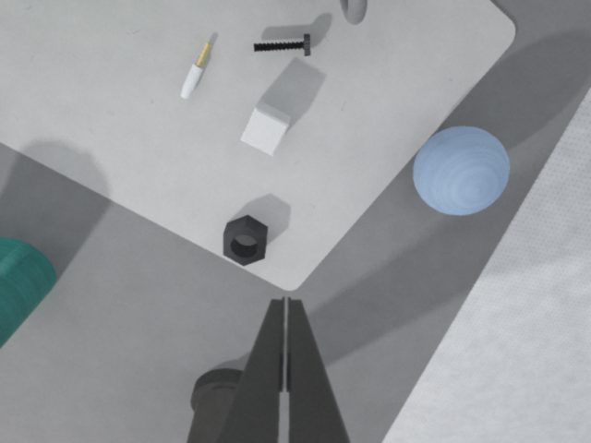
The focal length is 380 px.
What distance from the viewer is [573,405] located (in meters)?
1.571

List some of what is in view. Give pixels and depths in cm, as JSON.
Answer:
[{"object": "plug", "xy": [195, 73], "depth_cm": 27.7}, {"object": "ball", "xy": [461, 170], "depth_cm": 25.4}, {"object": "bolt", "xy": [286, 45], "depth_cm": 26.5}, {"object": "nut", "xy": [242, 250], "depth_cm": 35.4}, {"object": "block", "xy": [266, 127], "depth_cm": 27.7}]

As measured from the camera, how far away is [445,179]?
0.261 m

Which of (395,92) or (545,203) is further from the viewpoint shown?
(545,203)

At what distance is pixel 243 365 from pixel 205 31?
14.09 inches

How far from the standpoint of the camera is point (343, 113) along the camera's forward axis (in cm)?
29.8

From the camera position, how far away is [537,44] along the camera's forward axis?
0.896 feet

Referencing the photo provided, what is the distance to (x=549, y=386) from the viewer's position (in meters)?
1.510

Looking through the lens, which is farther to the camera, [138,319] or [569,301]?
[569,301]

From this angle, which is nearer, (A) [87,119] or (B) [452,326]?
(A) [87,119]

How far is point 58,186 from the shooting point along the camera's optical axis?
0.335 meters

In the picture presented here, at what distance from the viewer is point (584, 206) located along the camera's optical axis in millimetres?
1101

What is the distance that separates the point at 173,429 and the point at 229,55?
0.492m

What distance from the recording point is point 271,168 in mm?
322

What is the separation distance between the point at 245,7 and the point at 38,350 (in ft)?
1.447

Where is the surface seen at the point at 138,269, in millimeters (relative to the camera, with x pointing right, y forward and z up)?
(-159, 381, -49)

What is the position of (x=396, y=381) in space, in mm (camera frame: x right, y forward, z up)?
(124, 464, -197)

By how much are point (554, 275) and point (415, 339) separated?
107.4cm
